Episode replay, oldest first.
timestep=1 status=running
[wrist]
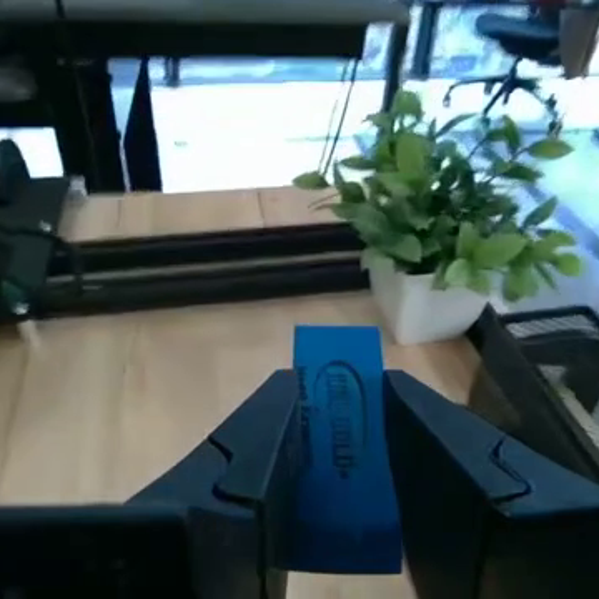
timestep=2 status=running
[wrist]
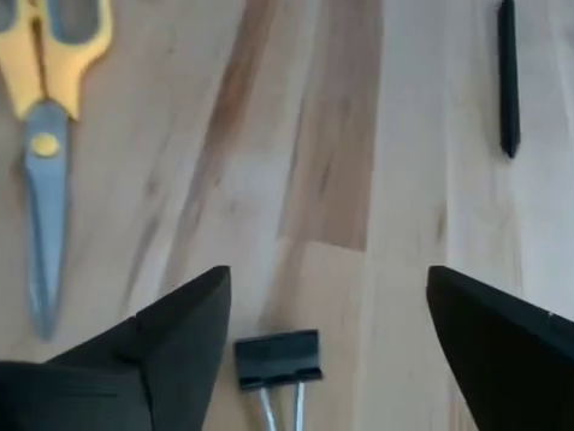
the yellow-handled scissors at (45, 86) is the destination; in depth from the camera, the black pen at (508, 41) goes closer
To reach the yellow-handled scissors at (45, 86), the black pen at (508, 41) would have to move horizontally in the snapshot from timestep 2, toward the left.
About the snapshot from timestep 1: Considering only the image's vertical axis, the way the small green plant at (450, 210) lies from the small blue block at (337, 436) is up.
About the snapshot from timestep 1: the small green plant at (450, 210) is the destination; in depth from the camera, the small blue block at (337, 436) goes farther
